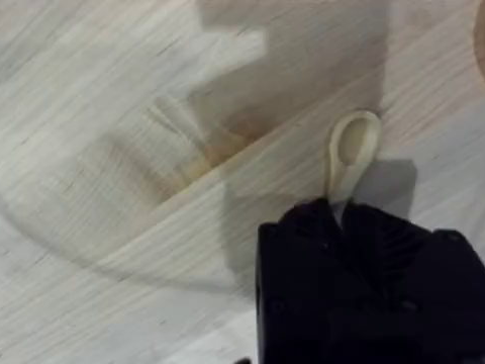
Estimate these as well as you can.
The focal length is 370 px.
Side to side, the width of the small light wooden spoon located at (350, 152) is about 25 mm.
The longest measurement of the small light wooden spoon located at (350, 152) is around 52 mm.
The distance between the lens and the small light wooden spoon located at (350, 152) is 193 mm.
